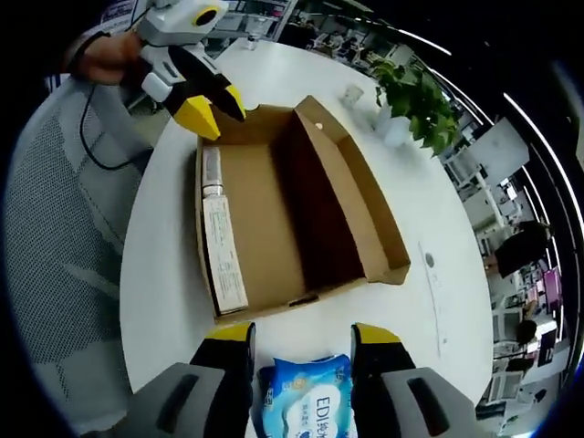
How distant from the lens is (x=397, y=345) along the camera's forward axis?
74 millimetres

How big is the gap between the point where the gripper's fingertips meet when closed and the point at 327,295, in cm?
3.9

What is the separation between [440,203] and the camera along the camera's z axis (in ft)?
1.898

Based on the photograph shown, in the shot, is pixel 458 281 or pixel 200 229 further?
pixel 458 281

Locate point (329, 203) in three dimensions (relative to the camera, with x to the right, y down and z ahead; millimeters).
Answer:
(36, -39, 235)

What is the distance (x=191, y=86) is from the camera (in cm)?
11.6

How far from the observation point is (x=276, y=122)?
298mm

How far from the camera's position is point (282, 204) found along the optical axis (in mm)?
296

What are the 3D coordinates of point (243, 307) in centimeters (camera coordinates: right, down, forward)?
(-5.2, 6.6, 16.0)

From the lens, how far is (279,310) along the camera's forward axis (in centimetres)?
15.0

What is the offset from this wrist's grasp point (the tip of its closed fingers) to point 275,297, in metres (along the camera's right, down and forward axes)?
(-0.044, 0.025, 0.106)

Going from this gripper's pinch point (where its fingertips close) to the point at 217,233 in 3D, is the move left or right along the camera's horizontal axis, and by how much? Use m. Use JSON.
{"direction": "left", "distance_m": 0.093}

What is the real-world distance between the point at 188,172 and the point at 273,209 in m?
0.152

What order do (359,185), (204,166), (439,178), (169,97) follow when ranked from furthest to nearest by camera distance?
1. (439,178)
2. (359,185)
3. (204,166)
4. (169,97)

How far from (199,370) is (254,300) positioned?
172 mm

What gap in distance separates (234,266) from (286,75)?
75.3 cm

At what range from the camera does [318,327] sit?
241 millimetres

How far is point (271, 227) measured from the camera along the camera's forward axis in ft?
0.896

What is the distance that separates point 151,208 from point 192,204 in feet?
0.211

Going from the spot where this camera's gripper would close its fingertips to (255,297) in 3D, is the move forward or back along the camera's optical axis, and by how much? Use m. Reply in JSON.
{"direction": "forward", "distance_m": 0.096}

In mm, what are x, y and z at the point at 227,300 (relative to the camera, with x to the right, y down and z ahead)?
(-65, 59, 156)

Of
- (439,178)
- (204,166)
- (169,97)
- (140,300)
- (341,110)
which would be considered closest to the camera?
(169,97)

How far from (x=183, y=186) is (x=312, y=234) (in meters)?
0.207

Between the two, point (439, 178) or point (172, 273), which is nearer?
point (172, 273)

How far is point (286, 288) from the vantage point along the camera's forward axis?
0.800ft

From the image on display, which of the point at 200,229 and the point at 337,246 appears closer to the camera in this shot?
the point at 200,229

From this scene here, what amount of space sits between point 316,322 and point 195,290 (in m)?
0.161
